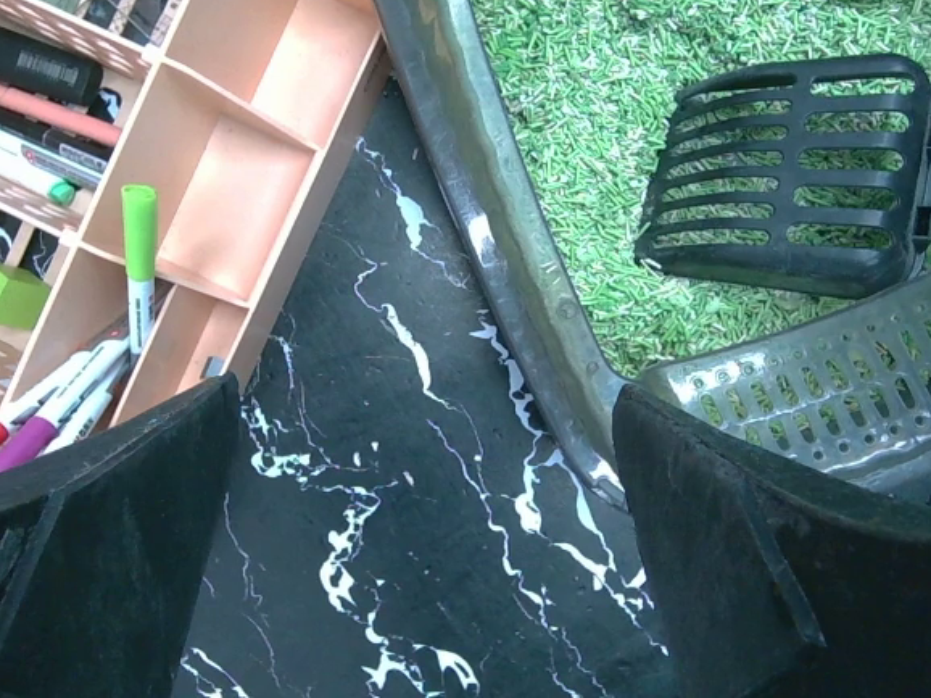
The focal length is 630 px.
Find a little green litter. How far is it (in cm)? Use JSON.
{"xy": [604, 16], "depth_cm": 29.9}
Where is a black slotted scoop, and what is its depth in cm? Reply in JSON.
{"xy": [804, 174], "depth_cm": 25.1}
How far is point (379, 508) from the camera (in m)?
0.328
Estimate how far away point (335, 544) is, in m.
0.329
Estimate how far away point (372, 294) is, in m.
0.329
